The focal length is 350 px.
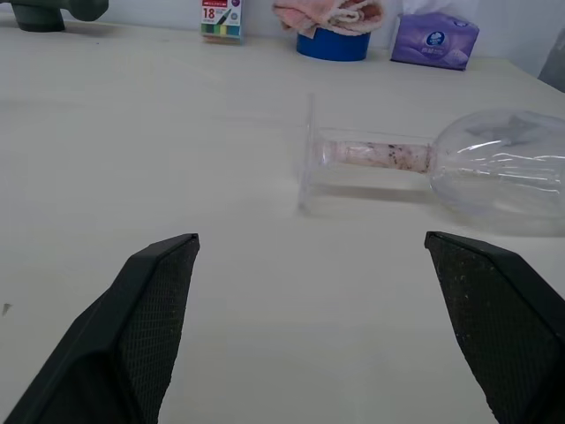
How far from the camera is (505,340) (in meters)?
0.068

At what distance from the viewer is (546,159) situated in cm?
19.4

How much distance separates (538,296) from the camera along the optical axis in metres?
0.065

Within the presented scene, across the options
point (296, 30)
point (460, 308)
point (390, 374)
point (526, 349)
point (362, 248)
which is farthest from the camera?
point (296, 30)

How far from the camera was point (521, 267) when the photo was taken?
73mm

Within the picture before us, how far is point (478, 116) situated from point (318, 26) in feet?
1.203

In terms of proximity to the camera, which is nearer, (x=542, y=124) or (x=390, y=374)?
(x=390, y=374)

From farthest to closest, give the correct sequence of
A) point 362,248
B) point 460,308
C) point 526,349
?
point 362,248 > point 460,308 > point 526,349

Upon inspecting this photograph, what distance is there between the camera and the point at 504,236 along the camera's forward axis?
210 millimetres

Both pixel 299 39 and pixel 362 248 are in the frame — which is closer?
pixel 362 248

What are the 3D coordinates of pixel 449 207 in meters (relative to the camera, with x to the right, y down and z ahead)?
(0.112, -0.003, 0.227)

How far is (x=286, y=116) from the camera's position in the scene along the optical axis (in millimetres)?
339

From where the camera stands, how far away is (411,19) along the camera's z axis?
0.524 metres

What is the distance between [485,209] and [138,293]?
0.712ft

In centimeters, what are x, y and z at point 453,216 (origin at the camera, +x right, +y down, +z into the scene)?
(11.2, 0.3, 22.2)

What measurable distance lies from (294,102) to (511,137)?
0.728ft

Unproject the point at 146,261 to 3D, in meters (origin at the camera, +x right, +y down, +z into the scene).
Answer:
(-0.028, 0.011, 0.075)

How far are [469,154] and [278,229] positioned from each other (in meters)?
0.121

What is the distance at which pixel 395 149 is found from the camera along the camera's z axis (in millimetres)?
217

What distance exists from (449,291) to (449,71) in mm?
545

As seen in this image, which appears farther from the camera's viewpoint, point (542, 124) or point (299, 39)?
point (299, 39)

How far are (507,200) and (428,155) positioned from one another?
54 millimetres

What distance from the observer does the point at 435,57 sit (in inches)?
21.10
